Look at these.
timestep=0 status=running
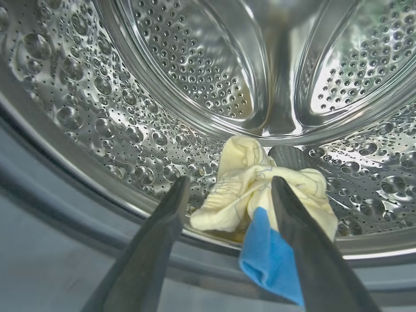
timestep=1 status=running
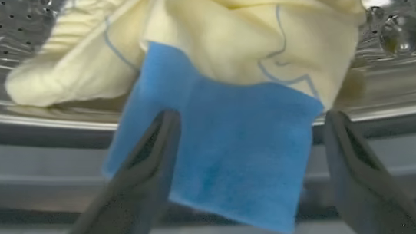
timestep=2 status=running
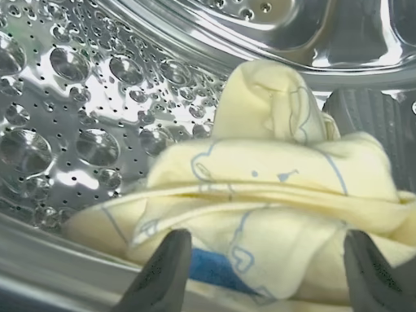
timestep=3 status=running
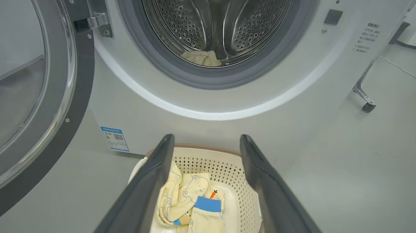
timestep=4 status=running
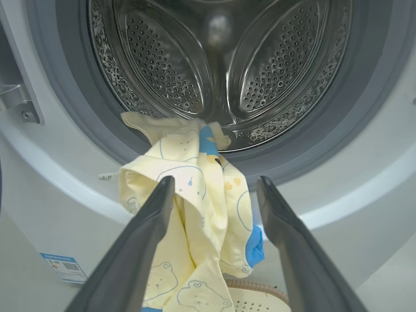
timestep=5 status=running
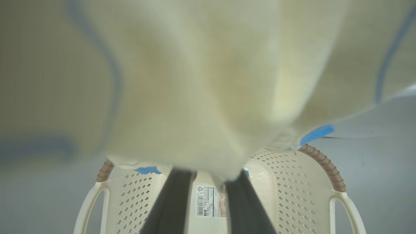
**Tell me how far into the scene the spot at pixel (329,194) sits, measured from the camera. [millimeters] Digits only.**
184

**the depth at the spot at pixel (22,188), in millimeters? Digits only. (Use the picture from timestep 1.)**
125

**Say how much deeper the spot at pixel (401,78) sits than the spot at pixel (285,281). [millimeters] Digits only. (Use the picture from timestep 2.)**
173

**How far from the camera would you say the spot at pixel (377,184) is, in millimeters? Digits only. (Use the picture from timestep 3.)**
584

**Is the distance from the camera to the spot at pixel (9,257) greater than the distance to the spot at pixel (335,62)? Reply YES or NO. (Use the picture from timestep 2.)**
NO.

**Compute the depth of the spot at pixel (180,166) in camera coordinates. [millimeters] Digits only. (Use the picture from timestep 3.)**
501

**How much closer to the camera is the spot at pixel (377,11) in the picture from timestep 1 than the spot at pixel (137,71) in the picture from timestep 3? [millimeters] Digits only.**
164

